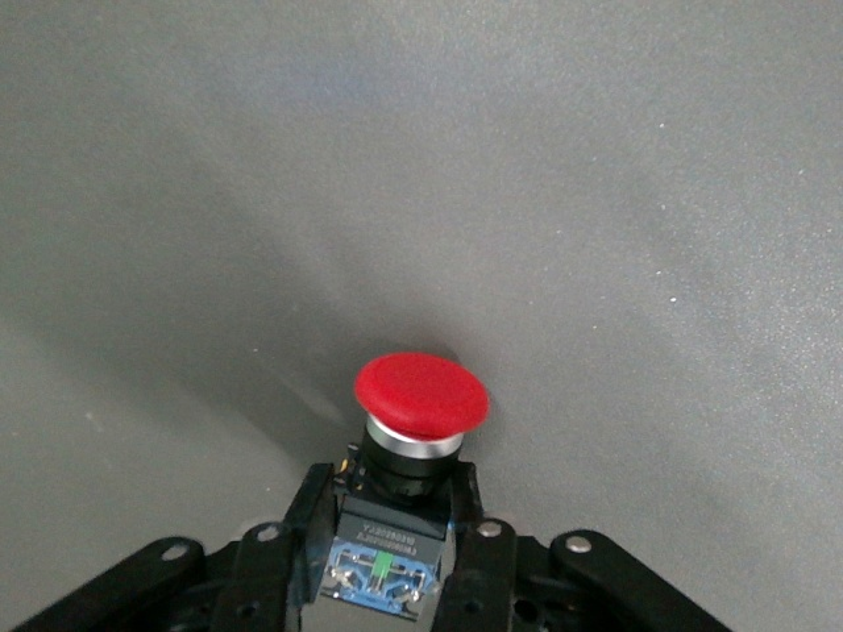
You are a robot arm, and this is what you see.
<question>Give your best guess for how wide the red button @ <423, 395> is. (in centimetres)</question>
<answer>3.8cm.</answer>
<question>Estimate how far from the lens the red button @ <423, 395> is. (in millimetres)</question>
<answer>141mm.</answer>
